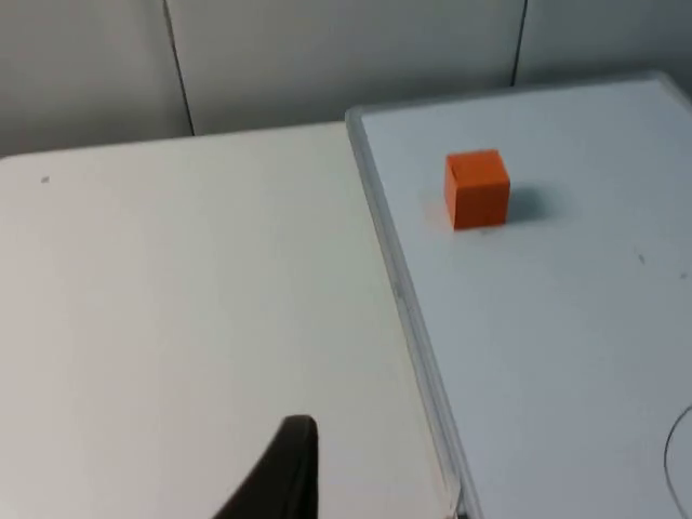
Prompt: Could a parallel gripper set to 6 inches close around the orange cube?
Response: yes

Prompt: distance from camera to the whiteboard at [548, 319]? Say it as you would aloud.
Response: twenty-two inches

